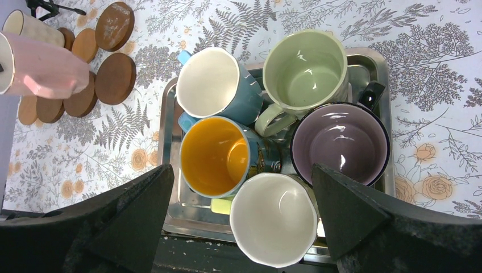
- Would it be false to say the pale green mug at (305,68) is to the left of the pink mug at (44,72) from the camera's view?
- Yes
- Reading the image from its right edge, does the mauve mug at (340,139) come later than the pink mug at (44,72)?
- No
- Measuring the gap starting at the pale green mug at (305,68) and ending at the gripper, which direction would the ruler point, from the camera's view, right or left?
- Left
